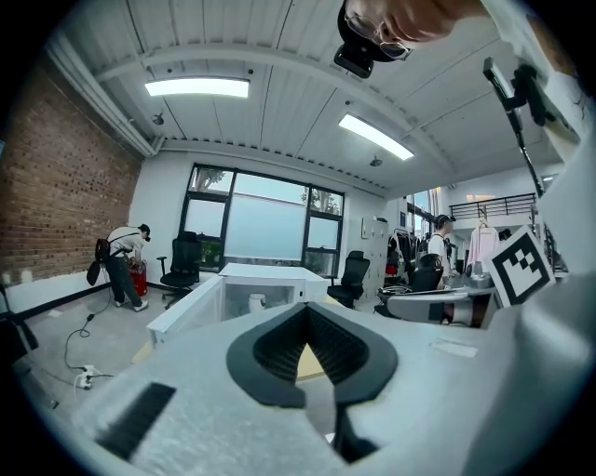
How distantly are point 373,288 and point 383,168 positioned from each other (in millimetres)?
2526

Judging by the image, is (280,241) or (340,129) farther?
(280,241)

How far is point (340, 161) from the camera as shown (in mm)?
2514

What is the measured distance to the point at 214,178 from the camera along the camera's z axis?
2482mm

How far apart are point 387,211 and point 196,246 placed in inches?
173.64

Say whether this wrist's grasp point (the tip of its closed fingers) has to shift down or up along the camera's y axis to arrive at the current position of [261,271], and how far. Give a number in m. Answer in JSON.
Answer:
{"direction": "down", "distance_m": 0.106}

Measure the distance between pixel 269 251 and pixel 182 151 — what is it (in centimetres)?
277.4

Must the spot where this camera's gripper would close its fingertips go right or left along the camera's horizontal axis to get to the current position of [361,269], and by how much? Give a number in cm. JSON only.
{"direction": "right", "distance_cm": 98.8}

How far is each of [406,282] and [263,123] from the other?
4.780 m

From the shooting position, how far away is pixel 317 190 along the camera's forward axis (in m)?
3.116

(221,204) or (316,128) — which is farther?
(221,204)

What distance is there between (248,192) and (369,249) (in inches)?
107.90

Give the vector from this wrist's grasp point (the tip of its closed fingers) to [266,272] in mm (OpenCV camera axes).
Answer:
(-157, 109, 508)

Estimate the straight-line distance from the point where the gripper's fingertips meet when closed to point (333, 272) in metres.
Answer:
3.245

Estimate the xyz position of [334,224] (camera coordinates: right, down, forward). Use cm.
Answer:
(82.2, -29.9, 323.2)

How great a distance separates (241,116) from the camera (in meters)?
1.575

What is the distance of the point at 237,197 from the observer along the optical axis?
2622mm

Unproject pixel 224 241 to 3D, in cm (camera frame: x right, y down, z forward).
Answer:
(-143.8, 7.8, 251.6)

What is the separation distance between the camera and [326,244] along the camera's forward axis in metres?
3.142

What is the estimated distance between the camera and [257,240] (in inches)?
106.81

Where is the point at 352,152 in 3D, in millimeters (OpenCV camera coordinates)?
(926, -1504, 2166)

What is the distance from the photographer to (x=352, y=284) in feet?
6.440

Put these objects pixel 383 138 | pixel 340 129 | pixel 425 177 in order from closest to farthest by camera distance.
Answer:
pixel 383 138 → pixel 340 129 → pixel 425 177

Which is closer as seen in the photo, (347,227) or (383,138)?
(383,138)

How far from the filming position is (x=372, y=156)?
7.145ft

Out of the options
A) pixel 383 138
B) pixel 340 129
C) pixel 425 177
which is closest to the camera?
pixel 383 138

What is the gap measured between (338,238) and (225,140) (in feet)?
10.185
